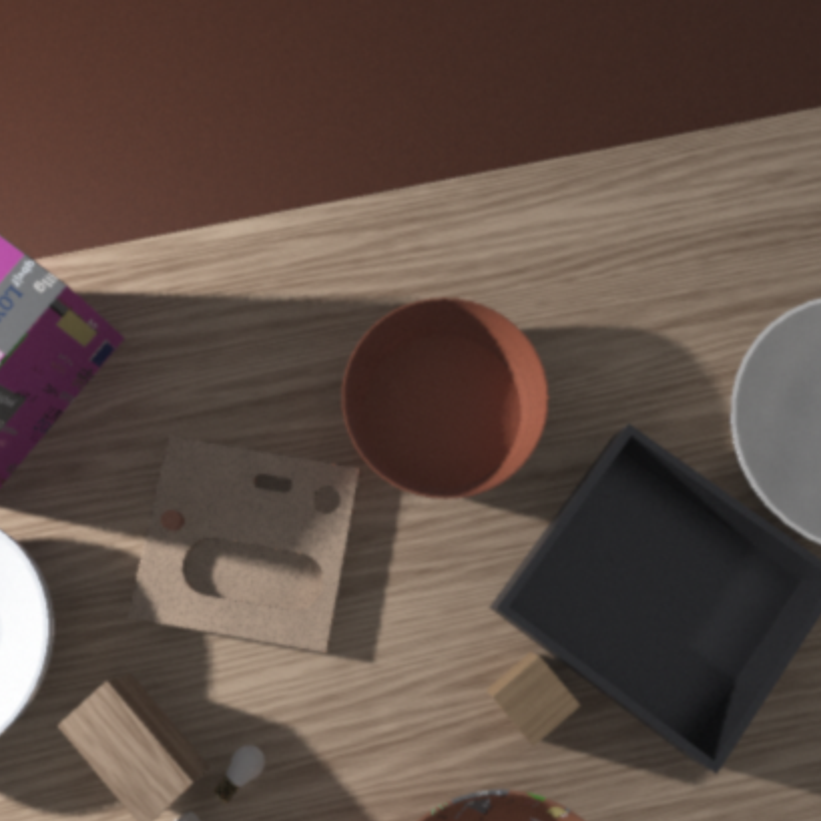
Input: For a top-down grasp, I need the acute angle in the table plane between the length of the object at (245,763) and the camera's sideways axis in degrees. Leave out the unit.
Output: 51
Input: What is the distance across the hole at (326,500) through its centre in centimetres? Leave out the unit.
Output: 2.0
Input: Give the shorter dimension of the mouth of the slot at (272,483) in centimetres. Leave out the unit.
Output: 1.1
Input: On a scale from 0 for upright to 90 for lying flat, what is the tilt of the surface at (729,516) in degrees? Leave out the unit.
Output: 3
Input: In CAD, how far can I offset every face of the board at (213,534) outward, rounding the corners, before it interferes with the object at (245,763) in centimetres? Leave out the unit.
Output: 7.1
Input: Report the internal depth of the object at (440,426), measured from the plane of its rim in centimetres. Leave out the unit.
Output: 4.5
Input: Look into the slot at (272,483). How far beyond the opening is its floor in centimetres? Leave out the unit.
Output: 1.2
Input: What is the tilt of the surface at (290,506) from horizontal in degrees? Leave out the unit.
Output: 0
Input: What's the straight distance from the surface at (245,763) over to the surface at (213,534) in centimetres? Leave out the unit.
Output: 15.9
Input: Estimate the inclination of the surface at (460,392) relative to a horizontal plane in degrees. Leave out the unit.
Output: 0
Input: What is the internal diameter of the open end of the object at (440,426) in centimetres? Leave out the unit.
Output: 14.2
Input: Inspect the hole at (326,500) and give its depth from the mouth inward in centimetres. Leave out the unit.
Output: 0.6
